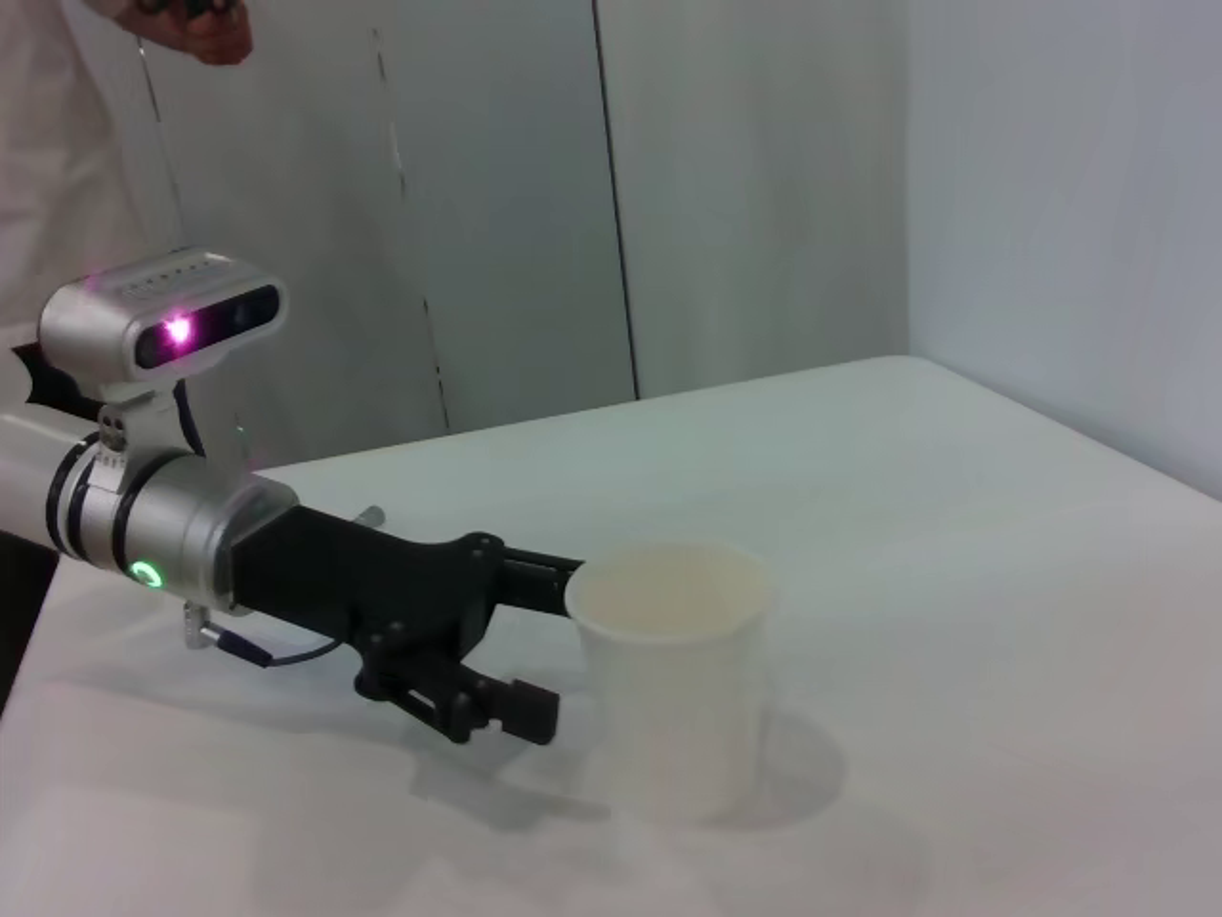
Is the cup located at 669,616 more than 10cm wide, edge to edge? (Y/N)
N
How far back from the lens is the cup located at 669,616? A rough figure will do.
43cm
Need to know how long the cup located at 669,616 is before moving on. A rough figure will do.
10cm
